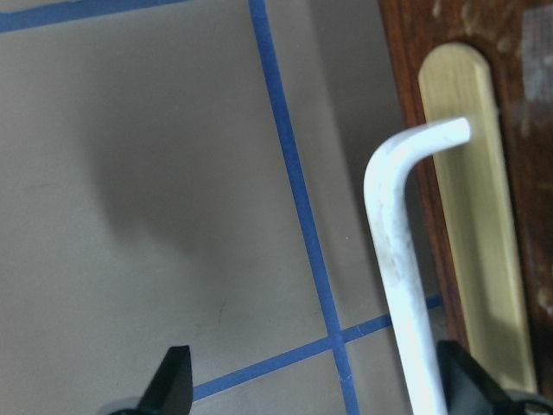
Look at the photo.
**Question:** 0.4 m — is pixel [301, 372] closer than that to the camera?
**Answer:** Yes

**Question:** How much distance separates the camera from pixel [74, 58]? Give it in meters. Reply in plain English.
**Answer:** It's roughly 0.219 m from the lens.

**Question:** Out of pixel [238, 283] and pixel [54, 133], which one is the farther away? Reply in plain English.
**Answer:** It's pixel [238, 283].

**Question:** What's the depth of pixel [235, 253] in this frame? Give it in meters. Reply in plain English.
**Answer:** 0.258 m or so.

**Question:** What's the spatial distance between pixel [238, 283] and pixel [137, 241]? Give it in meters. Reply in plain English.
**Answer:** ~0.068 m

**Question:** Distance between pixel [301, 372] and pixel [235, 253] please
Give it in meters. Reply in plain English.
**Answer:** The distance is about 0.099 m.

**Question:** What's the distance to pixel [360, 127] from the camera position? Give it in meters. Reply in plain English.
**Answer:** It's roughly 0.269 m from the lens.

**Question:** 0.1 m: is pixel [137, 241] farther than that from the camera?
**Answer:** Yes

